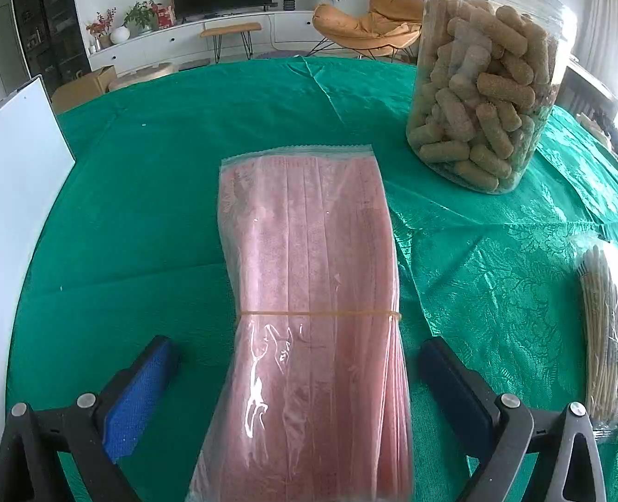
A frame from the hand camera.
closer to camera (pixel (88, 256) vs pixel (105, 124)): pixel (88, 256)
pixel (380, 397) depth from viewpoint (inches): 3.1
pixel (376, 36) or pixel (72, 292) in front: pixel (72, 292)
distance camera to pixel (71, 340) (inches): 3.9
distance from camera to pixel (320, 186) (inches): 5.3
